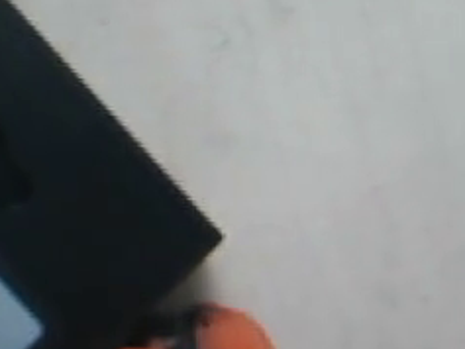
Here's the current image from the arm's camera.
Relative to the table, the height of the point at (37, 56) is 2 cm.
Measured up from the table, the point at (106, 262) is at 2 cm.
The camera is 13 cm above the table.
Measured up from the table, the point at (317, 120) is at 0 cm.
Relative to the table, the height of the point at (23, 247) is 2 cm.
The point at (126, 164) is 2 cm above the table.
